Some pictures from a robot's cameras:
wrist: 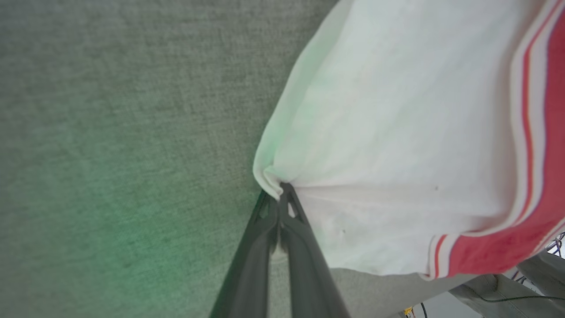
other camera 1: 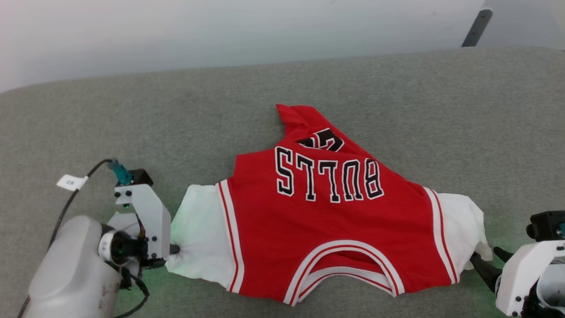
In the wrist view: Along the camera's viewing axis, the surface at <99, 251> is 7.4cm out.
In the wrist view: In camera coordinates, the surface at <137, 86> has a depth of 5.9cm.
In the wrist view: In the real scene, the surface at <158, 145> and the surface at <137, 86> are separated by 1.8cm, point to point.
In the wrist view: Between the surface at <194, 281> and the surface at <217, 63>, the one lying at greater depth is the surface at <194, 281>.
